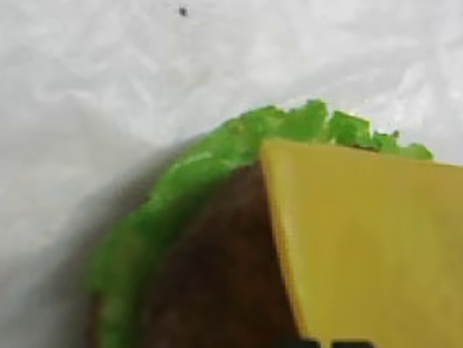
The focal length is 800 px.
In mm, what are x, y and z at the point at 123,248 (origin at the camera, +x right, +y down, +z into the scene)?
(-22, 15, 164)

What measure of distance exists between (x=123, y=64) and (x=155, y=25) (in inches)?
0.51

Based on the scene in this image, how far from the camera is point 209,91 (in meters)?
0.199

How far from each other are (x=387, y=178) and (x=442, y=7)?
10.0 cm

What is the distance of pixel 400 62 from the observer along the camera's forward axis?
0.230 m

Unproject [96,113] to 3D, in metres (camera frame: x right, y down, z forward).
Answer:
(-0.030, -0.013, 0.186)

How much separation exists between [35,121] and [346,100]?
0.084m

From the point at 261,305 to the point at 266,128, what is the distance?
1.81 inches

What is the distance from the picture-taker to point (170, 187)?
6.65 inches

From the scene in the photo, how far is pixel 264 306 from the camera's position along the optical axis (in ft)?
0.503

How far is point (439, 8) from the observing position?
0.238 metres

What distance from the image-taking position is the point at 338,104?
0.218m

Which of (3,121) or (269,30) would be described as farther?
(269,30)

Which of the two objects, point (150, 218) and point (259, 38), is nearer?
point (150, 218)

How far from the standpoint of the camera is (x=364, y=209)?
0.498 ft

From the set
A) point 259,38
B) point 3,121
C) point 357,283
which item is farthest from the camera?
point 259,38

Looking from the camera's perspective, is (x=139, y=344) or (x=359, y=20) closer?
(x=139, y=344)

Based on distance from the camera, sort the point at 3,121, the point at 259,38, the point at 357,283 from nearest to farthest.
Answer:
1. the point at 357,283
2. the point at 3,121
3. the point at 259,38

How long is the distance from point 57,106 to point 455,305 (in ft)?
0.318

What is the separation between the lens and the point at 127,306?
16.2cm

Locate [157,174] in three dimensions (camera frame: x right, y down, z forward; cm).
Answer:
(-1.7, 0.0, 19.1)

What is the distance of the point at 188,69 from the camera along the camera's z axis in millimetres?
197
